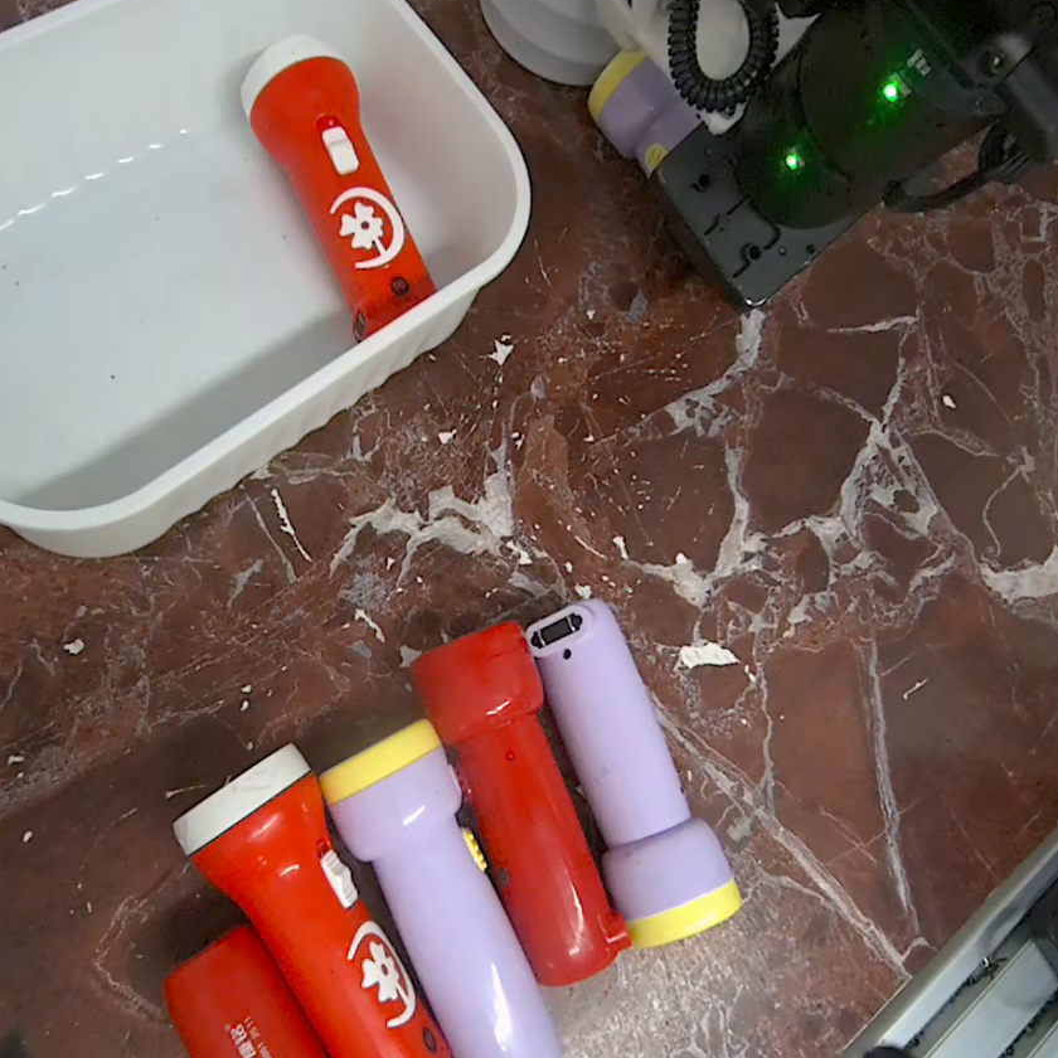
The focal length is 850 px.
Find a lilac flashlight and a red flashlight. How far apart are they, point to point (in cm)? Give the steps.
Lilac flashlight: pixel (664, 864), depth ≈ 30.2 cm
Red flashlight: pixel (480, 682), depth ≈ 30.4 cm
Gap in the image plane ≈ 8.9 cm
Depth gap = 30.4 − 30.2 = 0.2 cm
Straight-line distance = √(gap in the image plane² + depth gap²) = √(8.9² + 0.2²) = 8.9 cm
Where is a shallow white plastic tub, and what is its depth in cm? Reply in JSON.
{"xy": [52, 261], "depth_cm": 34.6}
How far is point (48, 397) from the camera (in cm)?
33.3
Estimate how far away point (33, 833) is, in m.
0.296
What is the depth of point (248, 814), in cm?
26.9
